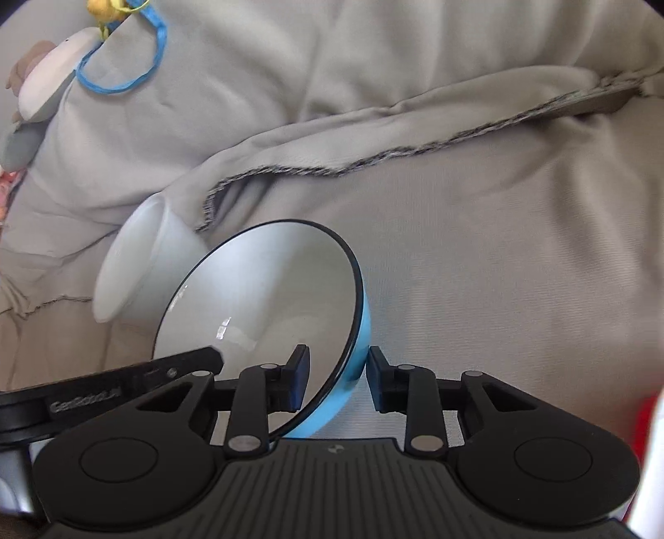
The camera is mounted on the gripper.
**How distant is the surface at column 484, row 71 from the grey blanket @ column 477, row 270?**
They're about 238 millimetres apart.

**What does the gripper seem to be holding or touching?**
a bowl with a dark rim

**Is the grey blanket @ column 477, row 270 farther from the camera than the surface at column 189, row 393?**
Yes

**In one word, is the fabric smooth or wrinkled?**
Wrinkled

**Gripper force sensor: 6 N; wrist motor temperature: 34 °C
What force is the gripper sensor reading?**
6 N

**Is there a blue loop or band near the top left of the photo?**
Yes, there is a blue loop near the top left.

